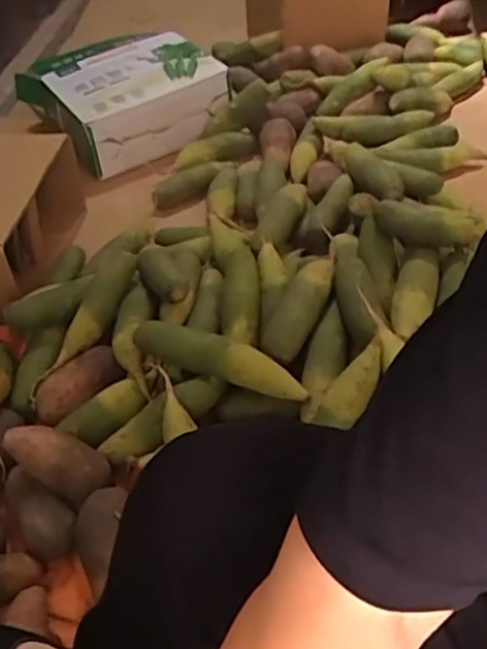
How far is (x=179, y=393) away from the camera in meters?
0.856

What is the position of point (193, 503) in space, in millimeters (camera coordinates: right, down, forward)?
(-29, 103, 361)

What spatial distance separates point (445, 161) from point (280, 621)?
1308 millimetres

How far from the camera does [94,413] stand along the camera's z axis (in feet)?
2.899

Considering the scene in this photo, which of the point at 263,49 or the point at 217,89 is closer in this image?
the point at 217,89

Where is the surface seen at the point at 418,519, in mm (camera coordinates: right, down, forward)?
(61, 68, 223)

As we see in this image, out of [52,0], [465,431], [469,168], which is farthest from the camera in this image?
[52,0]

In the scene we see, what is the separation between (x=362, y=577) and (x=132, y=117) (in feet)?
4.387

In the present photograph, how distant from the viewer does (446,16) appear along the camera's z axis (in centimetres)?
200.4

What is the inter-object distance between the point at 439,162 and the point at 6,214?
871 mm

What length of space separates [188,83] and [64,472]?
991 mm

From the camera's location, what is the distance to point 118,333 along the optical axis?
967 millimetres

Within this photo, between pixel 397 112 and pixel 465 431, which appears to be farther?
pixel 397 112

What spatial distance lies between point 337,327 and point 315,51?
1.022m

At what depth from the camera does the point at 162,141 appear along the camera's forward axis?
1499 mm

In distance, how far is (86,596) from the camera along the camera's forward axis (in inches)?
29.11

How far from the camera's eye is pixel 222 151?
4.770 ft

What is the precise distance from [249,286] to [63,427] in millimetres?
341

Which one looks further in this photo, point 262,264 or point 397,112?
point 397,112

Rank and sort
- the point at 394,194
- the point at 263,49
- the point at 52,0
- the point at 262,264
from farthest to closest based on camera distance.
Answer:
the point at 52,0 → the point at 263,49 → the point at 394,194 → the point at 262,264

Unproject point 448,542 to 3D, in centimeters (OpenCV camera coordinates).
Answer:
(7.2, 7.6, 22.4)

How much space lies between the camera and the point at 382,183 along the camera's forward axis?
3.733 feet

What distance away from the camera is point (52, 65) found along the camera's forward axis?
1571mm
